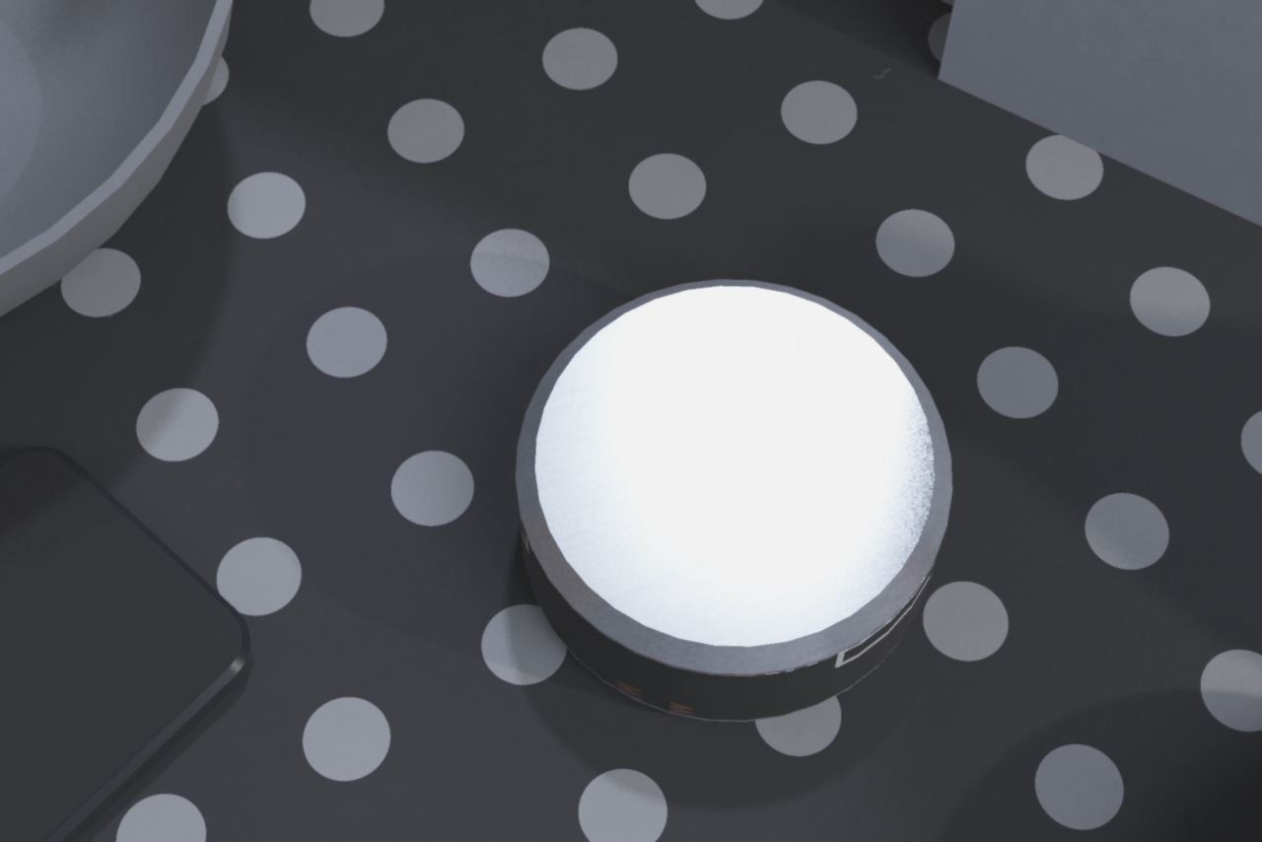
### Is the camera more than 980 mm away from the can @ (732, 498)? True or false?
false

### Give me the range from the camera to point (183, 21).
482 mm

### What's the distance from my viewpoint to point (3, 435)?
470 mm

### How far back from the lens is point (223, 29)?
441 mm

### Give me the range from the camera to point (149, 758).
432 mm

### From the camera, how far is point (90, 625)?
442 mm

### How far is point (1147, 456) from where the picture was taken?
468 mm

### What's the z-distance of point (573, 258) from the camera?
489 mm

